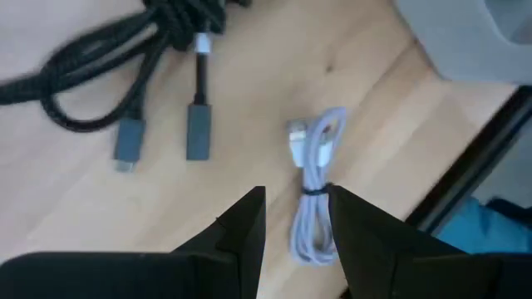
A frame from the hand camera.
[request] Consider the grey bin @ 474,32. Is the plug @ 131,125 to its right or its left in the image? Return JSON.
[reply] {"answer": "left"}
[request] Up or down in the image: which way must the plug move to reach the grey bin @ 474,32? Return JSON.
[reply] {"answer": "up"}
